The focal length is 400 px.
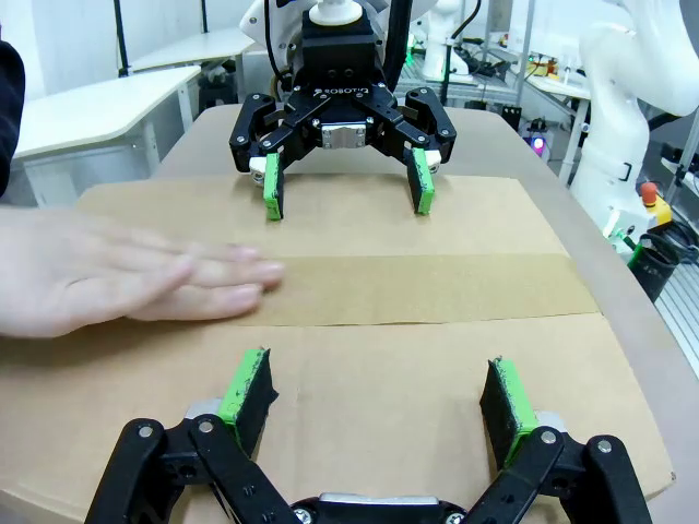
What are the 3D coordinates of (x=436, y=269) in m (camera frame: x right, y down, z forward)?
(0.045, 0.001, 0.203)

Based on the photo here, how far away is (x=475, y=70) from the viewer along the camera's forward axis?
153.4cm

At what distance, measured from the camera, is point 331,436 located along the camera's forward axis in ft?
0.418

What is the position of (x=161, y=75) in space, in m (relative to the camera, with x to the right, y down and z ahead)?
(-0.597, -0.608, 1.056)

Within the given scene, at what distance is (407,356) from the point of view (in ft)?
0.510

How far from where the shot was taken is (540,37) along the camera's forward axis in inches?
51.91

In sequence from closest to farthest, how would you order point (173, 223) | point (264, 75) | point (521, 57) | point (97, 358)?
point (97, 358) → point (173, 223) → point (521, 57) → point (264, 75)

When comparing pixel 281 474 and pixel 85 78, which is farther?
pixel 85 78

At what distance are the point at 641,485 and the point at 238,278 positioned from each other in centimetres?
19.4

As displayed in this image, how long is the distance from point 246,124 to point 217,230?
0.248 ft

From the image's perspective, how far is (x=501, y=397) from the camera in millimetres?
113

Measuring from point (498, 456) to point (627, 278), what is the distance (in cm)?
36.1

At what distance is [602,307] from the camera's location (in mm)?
326

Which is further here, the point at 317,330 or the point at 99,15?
the point at 99,15

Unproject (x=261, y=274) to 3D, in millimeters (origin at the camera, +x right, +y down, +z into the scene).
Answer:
(-42, 3, 186)

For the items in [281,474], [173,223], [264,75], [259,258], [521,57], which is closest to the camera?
[281,474]

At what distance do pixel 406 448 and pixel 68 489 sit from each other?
0.407ft

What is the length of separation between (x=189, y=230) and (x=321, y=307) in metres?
0.104

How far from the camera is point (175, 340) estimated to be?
16.2 cm

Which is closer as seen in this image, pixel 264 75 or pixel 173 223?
pixel 173 223

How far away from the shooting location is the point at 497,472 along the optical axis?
0.115m

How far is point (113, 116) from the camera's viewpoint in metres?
0.772

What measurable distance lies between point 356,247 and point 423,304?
5.2cm
